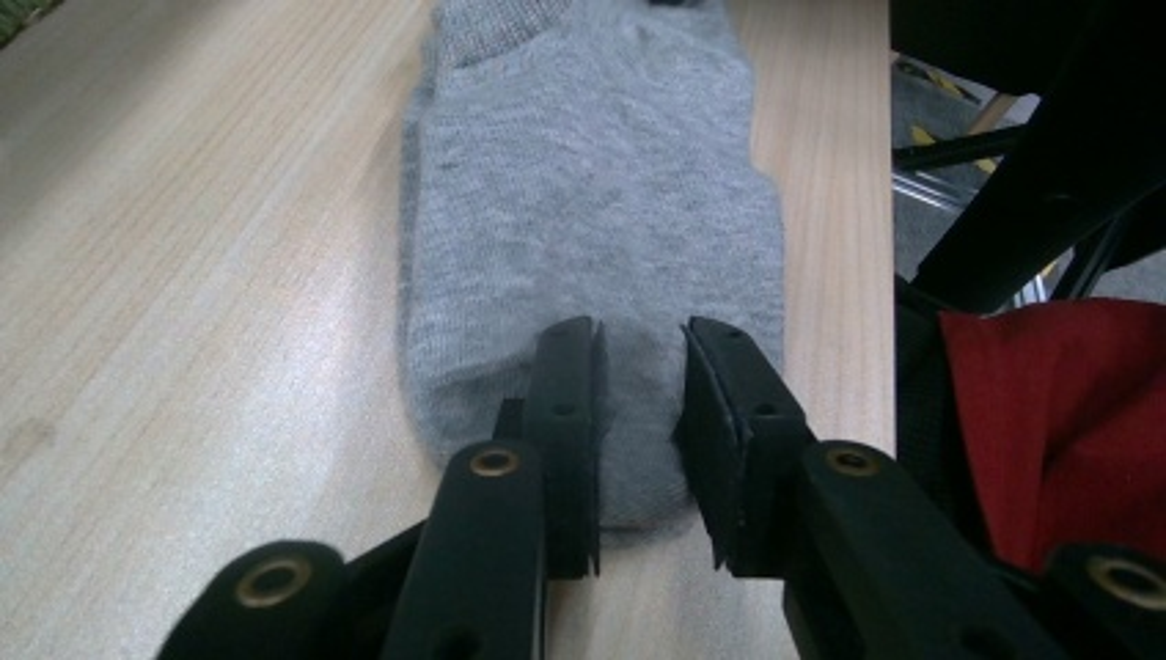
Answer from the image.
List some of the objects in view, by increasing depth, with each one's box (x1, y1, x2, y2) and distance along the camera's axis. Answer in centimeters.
1. red cloth: [940, 300, 1166, 572], 20.8 cm
2. black chair: [913, 0, 1166, 314], 31.7 cm

